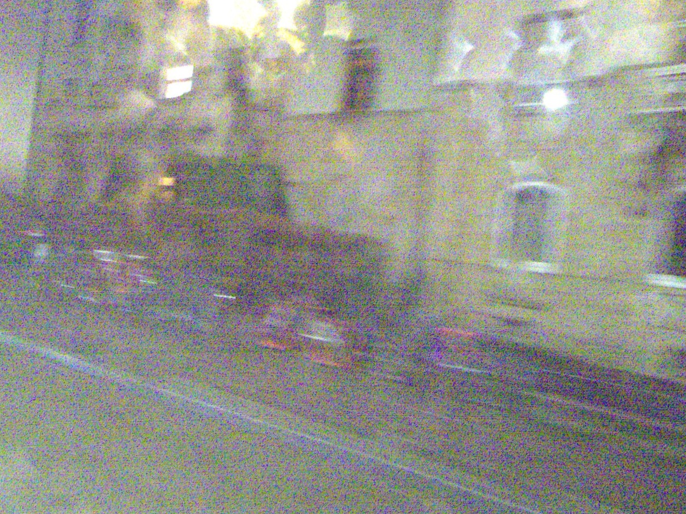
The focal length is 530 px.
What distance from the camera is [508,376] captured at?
6.34 metres

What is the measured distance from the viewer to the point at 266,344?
7.68 metres

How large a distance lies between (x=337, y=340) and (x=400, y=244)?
6.90m

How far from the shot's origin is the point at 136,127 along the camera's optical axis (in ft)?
55.7

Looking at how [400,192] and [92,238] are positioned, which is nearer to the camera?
[92,238]

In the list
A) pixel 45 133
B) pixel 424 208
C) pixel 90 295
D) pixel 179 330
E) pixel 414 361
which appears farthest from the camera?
pixel 45 133

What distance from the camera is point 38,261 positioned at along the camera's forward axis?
13.0m

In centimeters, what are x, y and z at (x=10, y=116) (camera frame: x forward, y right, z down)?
(2944, -1753, -714)

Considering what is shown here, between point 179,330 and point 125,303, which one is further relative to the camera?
point 125,303

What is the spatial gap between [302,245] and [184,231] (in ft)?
6.87

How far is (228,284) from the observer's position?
8639 mm

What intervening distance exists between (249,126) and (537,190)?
7.95 metres

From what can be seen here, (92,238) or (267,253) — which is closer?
(267,253)

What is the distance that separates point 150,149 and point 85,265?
685 centimetres

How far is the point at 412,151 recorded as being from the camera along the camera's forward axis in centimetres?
1363

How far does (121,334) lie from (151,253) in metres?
2.17

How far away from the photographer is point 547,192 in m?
12.3

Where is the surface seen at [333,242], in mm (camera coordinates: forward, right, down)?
(10129, -161, -271)

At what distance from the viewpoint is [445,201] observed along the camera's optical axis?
1273 cm

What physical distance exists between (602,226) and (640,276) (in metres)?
1.18

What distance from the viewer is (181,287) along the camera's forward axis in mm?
9152

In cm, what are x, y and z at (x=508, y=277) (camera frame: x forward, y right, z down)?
(1197, 377, 44)

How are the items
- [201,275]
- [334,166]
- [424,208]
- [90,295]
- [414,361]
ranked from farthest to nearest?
1. [334,166]
2. [424,208]
3. [90,295]
4. [201,275]
5. [414,361]
